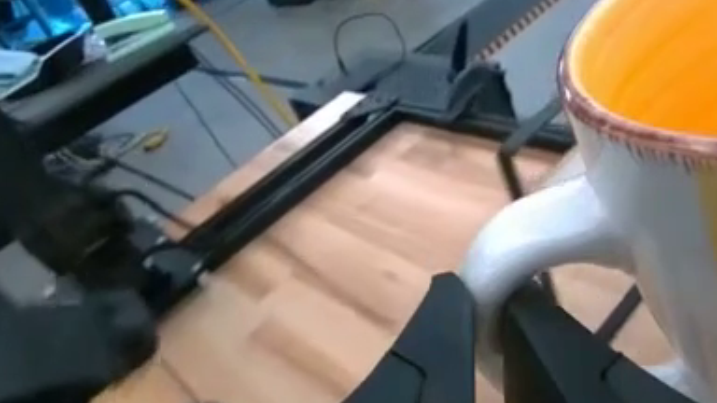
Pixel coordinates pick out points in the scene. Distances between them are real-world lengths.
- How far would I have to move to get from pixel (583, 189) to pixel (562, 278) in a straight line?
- 40.2 cm.
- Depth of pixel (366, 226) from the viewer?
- 64.0 cm.
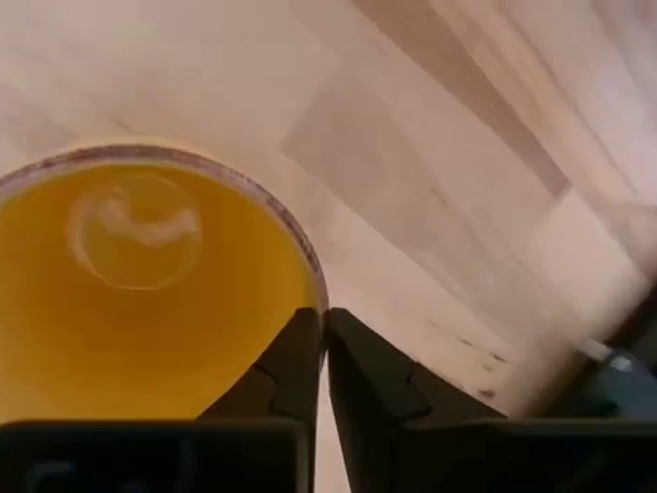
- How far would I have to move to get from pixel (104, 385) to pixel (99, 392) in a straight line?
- 0.3 cm.
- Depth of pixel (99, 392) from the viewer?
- 12.2 cm.
